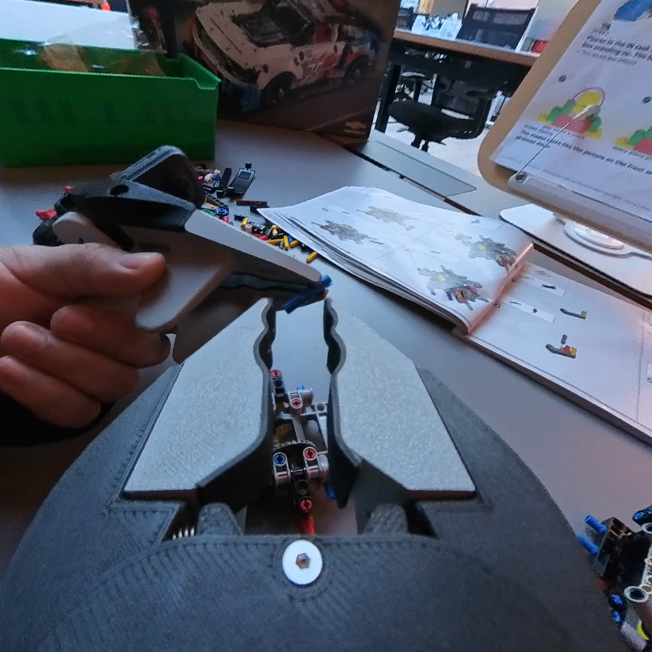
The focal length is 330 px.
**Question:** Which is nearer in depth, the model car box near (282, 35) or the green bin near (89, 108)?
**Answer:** Going with the green bin.

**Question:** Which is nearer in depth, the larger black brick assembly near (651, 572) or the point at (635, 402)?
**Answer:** Going with the larger black brick assembly near (651, 572).

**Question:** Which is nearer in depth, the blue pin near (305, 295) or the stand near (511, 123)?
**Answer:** Going with the blue pin.

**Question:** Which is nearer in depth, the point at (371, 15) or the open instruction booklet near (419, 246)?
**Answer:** Going with the open instruction booklet near (419, 246).

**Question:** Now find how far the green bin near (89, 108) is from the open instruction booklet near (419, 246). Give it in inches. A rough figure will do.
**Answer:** My estimate is 17 inches.

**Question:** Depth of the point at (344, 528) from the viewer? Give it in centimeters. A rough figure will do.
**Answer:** I'd say 17 centimeters.

